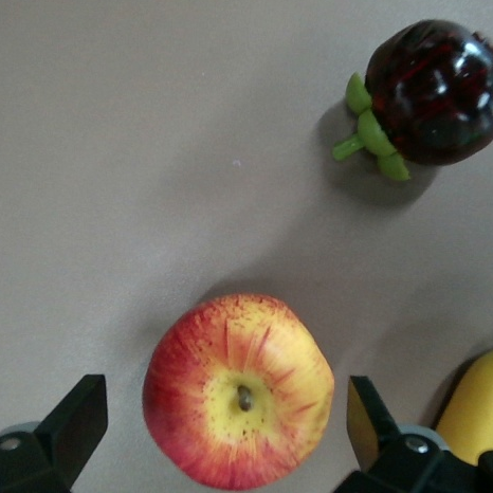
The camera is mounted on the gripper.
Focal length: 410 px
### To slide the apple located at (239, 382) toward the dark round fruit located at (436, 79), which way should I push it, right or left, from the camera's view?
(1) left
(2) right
(2)

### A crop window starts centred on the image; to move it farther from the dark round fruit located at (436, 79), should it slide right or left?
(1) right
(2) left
(2)

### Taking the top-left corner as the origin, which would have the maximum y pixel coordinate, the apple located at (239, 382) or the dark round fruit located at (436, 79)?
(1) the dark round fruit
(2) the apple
(2)

